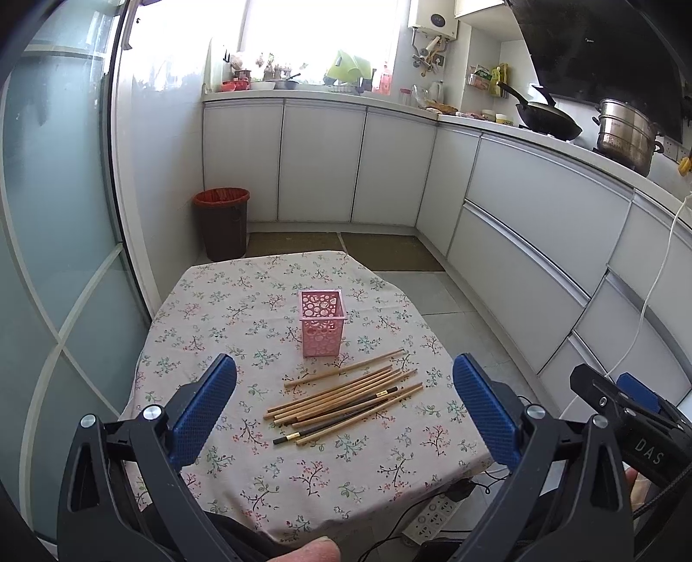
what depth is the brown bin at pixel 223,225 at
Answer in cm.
103.9
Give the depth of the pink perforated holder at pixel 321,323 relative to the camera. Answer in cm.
42.5
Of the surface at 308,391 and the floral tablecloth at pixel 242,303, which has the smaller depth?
surface at 308,391
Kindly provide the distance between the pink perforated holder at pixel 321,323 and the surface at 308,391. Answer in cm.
11.5
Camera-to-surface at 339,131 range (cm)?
113.2
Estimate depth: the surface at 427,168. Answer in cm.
132.0
